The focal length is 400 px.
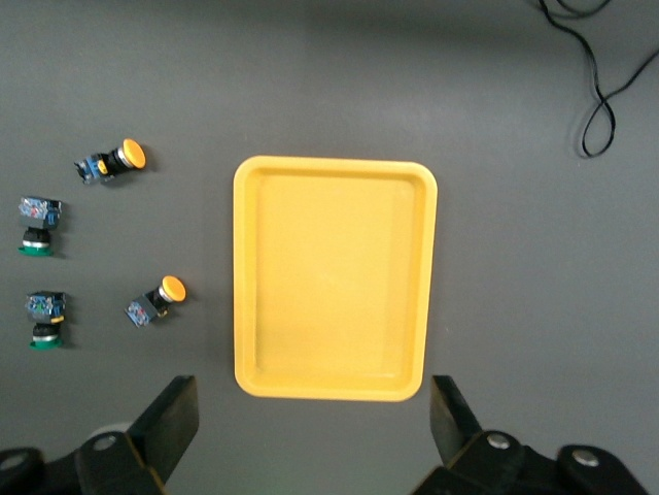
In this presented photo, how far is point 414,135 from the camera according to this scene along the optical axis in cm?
53.7

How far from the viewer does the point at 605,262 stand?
563 millimetres

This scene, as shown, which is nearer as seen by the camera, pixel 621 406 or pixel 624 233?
pixel 624 233

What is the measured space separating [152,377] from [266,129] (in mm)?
404

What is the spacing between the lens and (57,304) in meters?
0.566

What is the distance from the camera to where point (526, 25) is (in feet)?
1.686

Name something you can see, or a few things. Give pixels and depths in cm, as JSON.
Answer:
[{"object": "yellow buttons", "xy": [115, 159], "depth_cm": 51.8}, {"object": "yellow tray", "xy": [331, 278], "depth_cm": 56.6}]

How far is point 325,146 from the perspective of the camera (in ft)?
1.771

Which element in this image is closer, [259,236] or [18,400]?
[259,236]

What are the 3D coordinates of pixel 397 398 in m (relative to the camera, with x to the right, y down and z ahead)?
(0.094, 0.213, 0.566)

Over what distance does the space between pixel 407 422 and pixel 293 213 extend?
1.173 feet

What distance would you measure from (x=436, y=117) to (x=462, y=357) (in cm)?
34.5

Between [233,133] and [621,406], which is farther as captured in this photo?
[621,406]

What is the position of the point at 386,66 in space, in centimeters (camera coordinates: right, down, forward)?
(7.2, -24.0, 52.3)

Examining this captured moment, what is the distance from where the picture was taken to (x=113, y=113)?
0.536 m

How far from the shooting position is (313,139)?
1.766 feet

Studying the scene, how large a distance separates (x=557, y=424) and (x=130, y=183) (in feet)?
2.372

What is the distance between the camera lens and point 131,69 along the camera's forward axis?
1.726 ft
